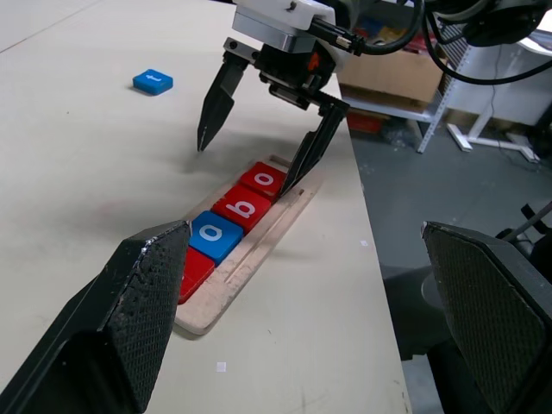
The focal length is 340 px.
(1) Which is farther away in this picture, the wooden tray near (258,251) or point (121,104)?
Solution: point (121,104)
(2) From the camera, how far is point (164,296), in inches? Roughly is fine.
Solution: 3 in
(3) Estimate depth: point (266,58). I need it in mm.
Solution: 241 mm
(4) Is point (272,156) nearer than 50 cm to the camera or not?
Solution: yes
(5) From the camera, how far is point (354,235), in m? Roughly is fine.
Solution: 0.27 m
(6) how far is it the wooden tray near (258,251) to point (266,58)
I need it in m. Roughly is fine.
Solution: 0.14 m
